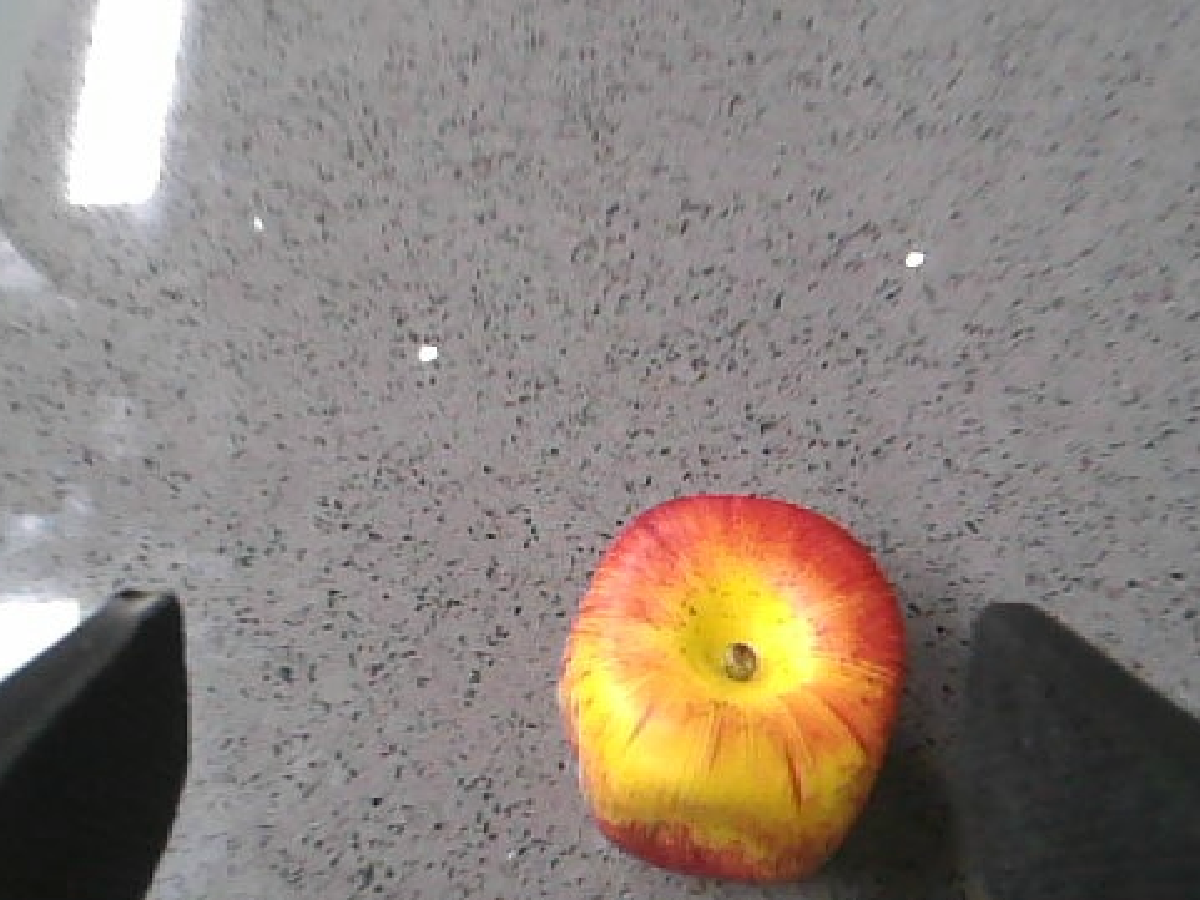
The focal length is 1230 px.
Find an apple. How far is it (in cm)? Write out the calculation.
Position in the image: (732, 654)
Opposite edges: (690, 871), (769, 500)
Size in the image = √((769 - 690)² + (871 - 500)²) = 379 px
Physical size ≈ 7.5 cm
Depth = focal length × physical size / size in the image = 1230 × 7.5 / 379 = 24.3 cm
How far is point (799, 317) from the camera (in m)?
0.332
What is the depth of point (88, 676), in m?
0.097
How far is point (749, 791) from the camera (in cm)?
21.3
